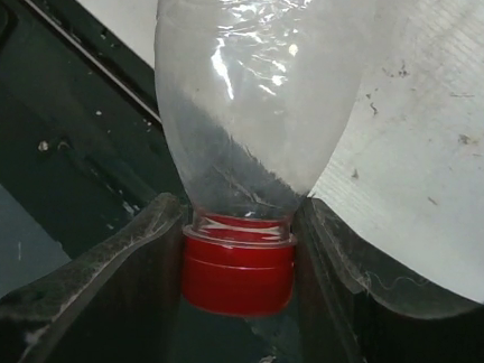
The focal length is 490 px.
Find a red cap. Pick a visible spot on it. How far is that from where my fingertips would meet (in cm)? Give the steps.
Where the fingertips would meet: at (238, 201), depth ≈ 14.9 cm
Red cap: at (236, 277), depth ≈ 12.0 cm
Forward = object depth - fingertip depth = 12.0 - 14.9 = -2.9 cm
Right of the fingertips ≈ 0.0 cm
Down from the fingertips ≈ 1.5 cm
Total distance = sqrt(forward^2 + right^2 + down^2) = sqrt((-2.9)^2 + 0.0^2 + 1.5^2) = 3.3 cm
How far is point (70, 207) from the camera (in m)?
0.39
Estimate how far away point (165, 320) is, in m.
0.10
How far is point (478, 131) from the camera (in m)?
0.29
